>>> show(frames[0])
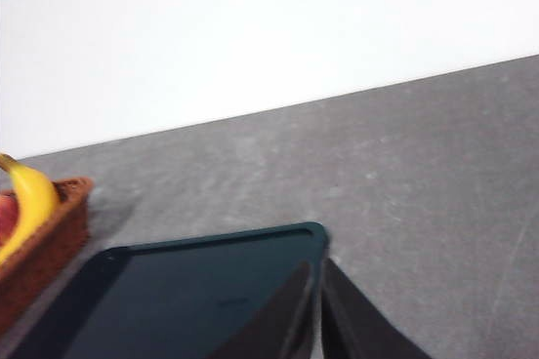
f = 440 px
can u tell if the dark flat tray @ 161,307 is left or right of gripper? left
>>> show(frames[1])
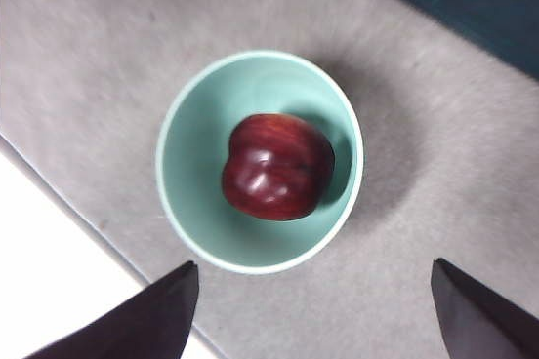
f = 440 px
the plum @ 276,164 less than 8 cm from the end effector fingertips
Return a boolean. false
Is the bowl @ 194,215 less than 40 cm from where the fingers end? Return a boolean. true
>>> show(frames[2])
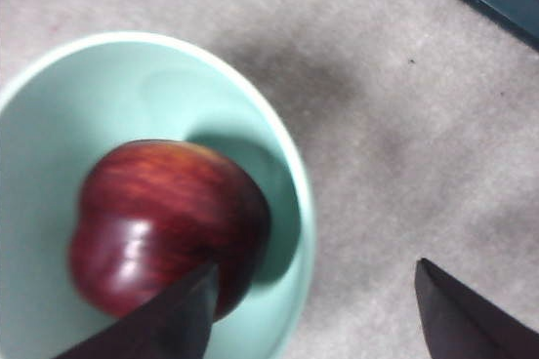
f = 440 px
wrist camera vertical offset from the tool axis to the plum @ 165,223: 1.2 cm up
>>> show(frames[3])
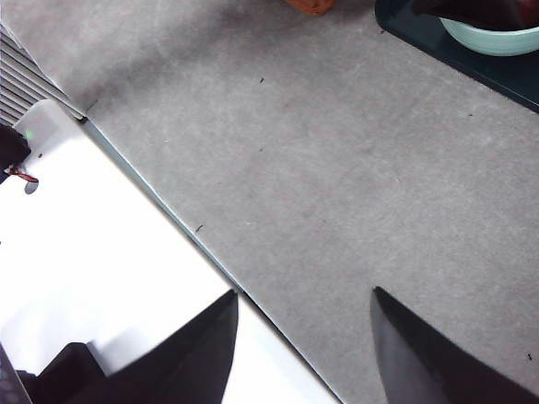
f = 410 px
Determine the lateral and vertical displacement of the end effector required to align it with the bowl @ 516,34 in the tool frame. 14.5 cm right, 7.7 cm up
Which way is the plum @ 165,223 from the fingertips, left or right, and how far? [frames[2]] 4.4 cm left
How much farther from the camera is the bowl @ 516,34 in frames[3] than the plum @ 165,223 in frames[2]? 15.7 cm
